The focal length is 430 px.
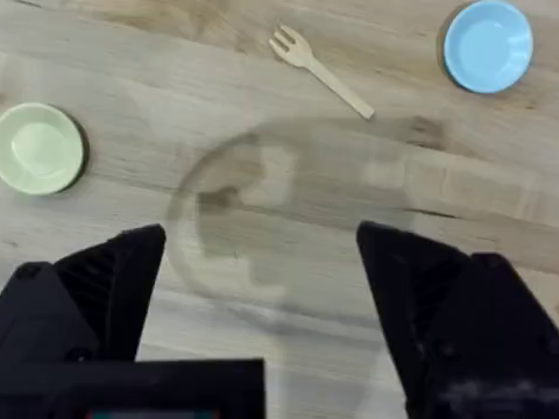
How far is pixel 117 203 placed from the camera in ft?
1.25

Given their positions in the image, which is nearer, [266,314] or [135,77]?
[135,77]

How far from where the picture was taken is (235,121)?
0.38 metres

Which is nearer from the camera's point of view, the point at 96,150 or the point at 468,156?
the point at 96,150

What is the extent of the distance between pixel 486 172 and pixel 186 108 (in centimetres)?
28.6

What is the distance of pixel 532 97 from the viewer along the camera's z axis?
40.7 cm

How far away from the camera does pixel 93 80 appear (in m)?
0.37

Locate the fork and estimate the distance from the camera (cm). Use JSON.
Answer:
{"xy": [319, 70], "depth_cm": 37.8}

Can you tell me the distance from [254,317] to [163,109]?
0.21 metres

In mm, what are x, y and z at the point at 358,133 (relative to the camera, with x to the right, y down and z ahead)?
(72, -70, 395)

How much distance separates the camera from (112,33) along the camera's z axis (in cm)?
36.2

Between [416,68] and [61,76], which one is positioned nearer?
[61,76]

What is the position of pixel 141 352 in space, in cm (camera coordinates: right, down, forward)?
(-13.2, 13.7, 40.4)

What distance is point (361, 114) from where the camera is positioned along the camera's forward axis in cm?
39.1

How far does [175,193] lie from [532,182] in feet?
1.11

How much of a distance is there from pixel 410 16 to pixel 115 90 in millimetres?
271

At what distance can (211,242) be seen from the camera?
0.40m

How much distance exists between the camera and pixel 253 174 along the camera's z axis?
39.1cm
